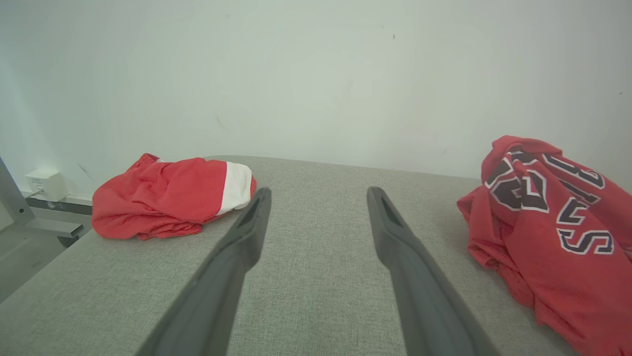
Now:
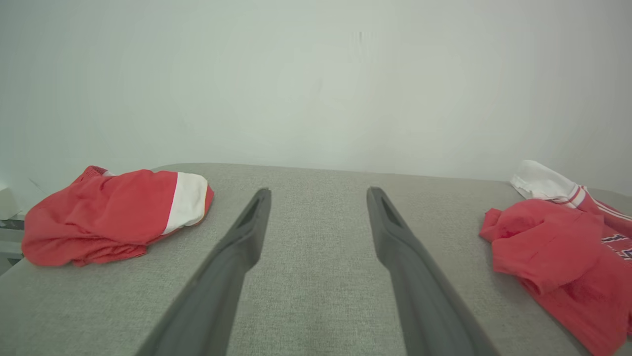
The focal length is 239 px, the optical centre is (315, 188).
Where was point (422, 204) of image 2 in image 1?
[452, 202]
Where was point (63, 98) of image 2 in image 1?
[113, 92]
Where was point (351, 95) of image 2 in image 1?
[382, 95]
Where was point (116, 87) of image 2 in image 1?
[161, 83]
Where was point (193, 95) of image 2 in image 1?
[232, 92]
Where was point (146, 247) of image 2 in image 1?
[201, 226]
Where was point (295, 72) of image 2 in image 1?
[329, 72]
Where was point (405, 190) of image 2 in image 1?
[435, 188]
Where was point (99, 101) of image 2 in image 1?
[146, 95]
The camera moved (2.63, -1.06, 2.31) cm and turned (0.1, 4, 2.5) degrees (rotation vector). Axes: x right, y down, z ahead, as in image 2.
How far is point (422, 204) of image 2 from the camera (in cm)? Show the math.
Match in image 1: (452, 202)
Lens distortion: small
Without the rotation = (452, 202) rotated by (-0.1, -4, -2.5) degrees = (431, 196)
Shift in x = 431 − 422 = 9 px, too small to triangulate
Depth ≈ 35.4 cm
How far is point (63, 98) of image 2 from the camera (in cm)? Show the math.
Match in image 1: (113, 92)
Lens distortion: too large to triangulate
Depth ≈ 53.1 cm
